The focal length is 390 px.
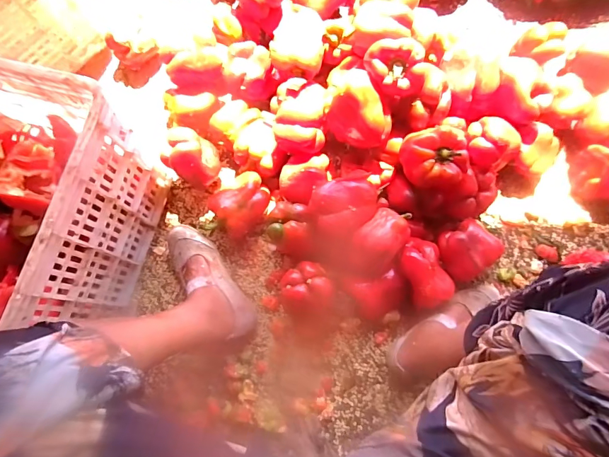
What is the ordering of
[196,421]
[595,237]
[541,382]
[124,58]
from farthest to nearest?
[124,58] → [595,237] → [196,421] → [541,382]

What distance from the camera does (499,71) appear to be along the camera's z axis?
2.305 feet

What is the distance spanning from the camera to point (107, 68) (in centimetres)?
92.3

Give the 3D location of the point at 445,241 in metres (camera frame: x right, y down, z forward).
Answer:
(0.262, 0.024, 0.725)

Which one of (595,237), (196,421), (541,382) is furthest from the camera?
(595,237)

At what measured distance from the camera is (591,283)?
0.377 metres

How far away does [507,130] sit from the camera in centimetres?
69.7

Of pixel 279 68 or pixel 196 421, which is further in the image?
pixel 279 68

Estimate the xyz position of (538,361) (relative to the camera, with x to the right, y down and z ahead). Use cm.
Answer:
(21.6, 12.2, 36.0)

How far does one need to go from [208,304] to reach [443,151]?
0.480 m

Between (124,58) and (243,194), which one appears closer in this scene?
(243,194)

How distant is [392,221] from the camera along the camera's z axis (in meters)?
0.663

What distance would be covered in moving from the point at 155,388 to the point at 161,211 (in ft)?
1.119

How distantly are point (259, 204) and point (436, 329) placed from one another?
383mm

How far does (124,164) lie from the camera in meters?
0.651

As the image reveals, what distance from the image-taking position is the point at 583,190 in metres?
0.770

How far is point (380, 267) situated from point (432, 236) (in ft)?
0.580

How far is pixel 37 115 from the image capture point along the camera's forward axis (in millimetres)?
782

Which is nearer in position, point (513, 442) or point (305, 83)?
point (513, 442)

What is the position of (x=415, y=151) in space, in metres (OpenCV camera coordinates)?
(0.189, -0.130, 0.666)

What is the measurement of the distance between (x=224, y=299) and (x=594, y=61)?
91.1cm

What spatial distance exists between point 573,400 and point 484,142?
0.469 meters

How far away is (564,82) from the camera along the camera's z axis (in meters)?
0.837
